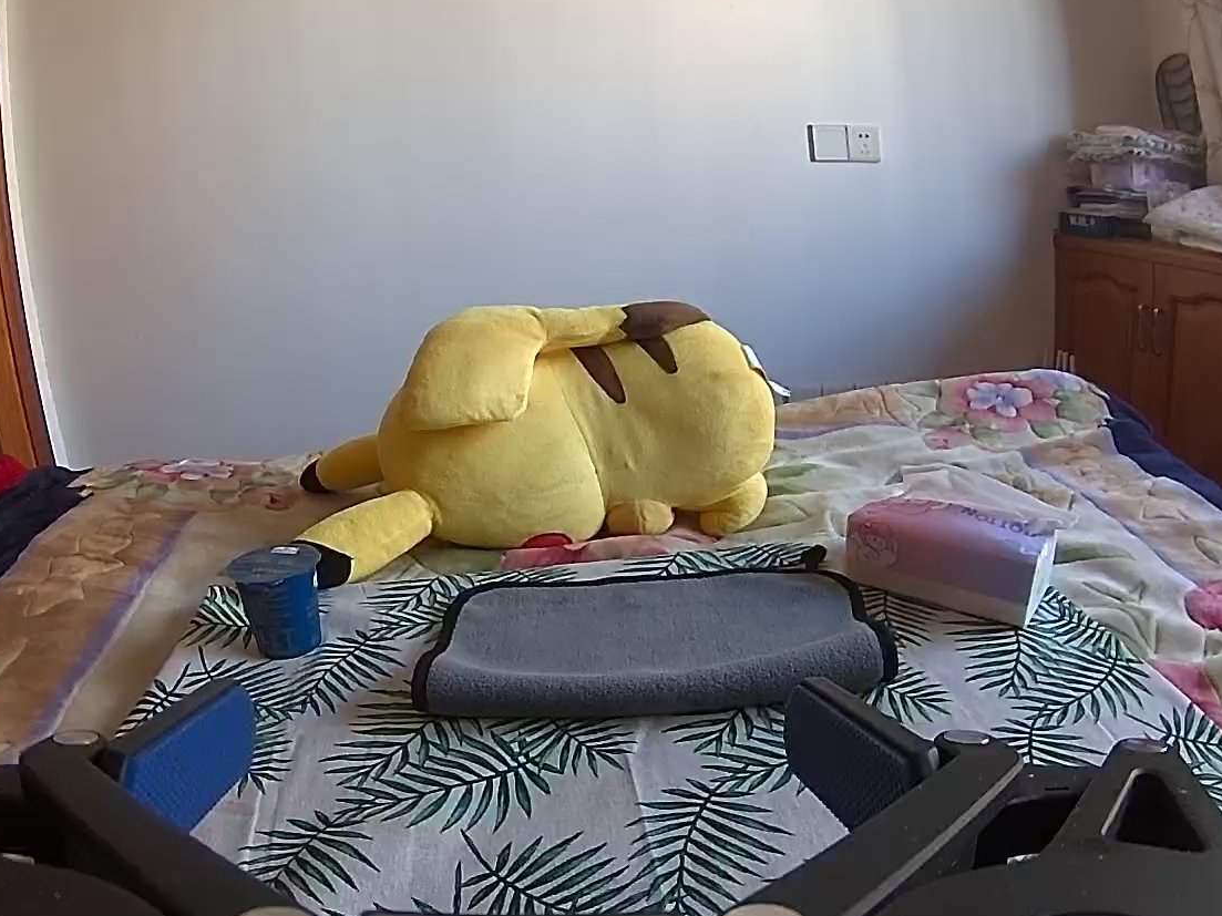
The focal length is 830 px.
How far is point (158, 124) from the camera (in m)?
1.608
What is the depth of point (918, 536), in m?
0.560
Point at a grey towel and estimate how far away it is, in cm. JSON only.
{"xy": [724, 639], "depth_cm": 53.6}
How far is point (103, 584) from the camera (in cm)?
69.2
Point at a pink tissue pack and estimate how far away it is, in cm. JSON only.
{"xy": [969, 559], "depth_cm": 53.2}
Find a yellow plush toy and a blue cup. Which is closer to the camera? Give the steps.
Yellow plush toy: pixel (526, 420), depth ≈ 75.5 cm
Blue cup: pixel (274, 579), depth ≈ 55.4 cm
Compare the depths: 55.4 < 75.5
Answer: blue cup
